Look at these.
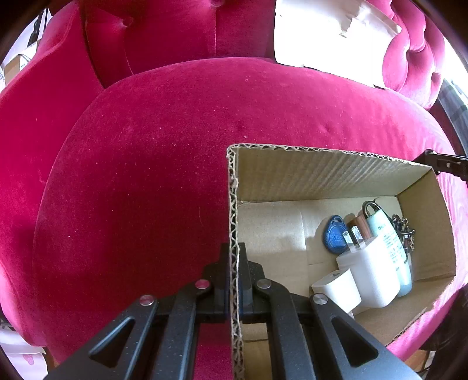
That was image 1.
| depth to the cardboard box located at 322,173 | 11 centimeters |
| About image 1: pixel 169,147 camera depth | 17 centimeters |
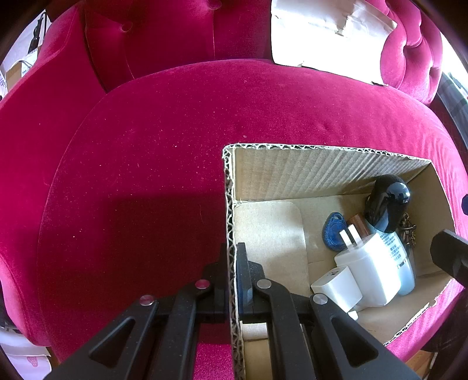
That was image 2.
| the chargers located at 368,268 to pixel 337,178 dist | 7 centimeters |
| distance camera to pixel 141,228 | 14 centimeters |
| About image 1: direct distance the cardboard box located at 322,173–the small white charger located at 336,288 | 8 centimeters |
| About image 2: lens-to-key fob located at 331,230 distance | 13 centimeters |
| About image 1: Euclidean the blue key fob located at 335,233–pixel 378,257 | 5 centimeters |
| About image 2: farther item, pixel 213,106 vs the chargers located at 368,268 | pixel 213,106 |
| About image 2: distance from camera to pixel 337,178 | 12 centimeters |
